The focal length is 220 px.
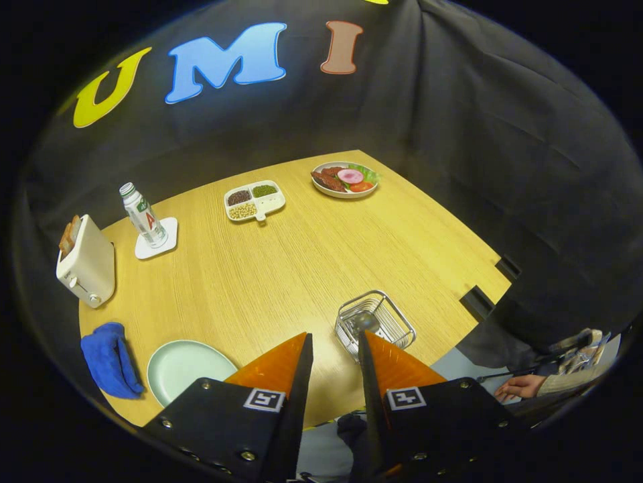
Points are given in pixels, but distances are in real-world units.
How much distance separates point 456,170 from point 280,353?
0.89m

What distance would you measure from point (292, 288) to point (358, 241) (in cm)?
18.9

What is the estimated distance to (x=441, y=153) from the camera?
0.72 m

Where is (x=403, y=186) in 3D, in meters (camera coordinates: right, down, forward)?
(0.269, -0.211, 0.673)

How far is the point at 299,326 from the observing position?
329 mm

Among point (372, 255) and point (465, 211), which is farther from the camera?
point (465, 211)

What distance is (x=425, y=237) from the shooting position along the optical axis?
1.597ft

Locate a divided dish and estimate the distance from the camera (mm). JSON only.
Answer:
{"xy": [254, 200], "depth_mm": 578}

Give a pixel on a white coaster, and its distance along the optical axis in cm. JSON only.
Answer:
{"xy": [169, 230], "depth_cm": 48.3}

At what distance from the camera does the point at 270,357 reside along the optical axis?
0.10 meters

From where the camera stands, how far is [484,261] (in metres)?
0.42

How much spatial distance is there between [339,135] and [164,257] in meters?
0.78

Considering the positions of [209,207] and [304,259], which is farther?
[209,207]

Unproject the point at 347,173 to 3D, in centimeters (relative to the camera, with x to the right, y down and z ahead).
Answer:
(8.0, -25.4, 67.9)

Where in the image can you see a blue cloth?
(108, 359)

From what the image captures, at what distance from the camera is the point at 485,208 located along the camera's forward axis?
65.0cm

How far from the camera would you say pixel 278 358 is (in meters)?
0.10

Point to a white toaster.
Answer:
(86, 263)

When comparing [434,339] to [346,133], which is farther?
[346,133]

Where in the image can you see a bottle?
(143, 216)

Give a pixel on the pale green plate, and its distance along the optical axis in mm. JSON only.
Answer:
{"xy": [189, 365], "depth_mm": 248}

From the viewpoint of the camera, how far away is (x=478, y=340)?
0.96 meters

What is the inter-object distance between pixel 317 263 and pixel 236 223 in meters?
0.25
